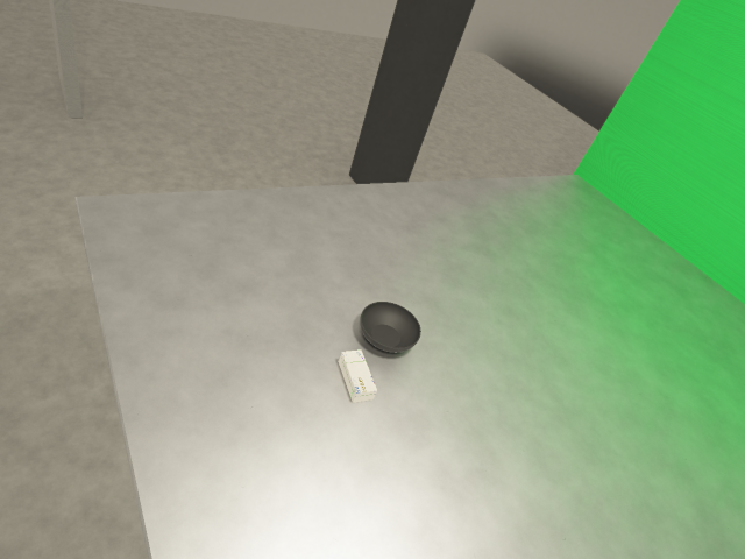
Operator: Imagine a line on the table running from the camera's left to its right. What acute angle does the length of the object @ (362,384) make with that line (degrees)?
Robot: 70
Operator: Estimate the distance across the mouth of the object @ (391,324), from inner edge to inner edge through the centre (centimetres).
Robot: 8.8
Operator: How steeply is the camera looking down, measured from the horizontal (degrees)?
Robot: 39
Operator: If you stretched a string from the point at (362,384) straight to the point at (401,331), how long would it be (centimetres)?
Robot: 13.8
